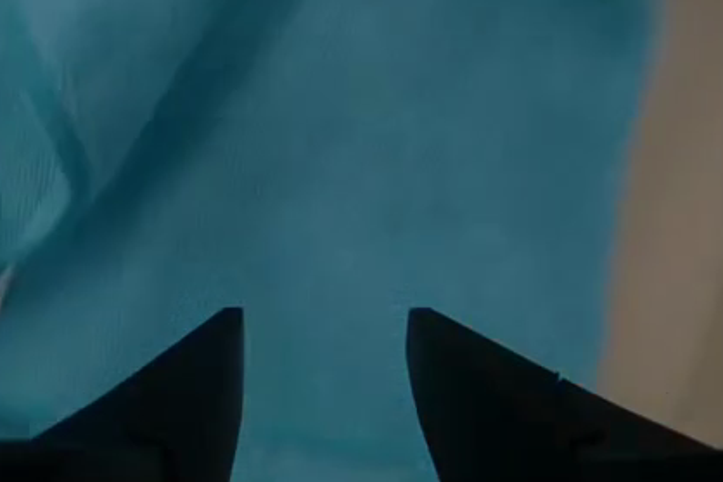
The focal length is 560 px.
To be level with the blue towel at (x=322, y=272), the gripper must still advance 5.0 cm.
